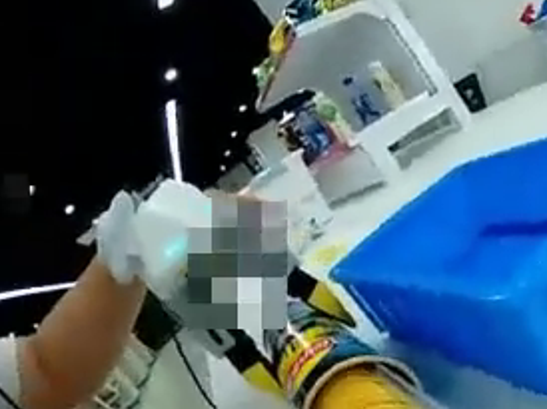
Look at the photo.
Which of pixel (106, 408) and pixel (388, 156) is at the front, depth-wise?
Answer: Pixel (388, 156).
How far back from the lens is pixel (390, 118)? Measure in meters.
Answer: 1.182 metres.
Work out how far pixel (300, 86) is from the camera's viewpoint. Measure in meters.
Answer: 1.711 metres.
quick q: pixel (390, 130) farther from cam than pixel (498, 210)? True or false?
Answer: True.
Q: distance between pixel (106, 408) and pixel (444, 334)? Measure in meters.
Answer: 6.274 metres.
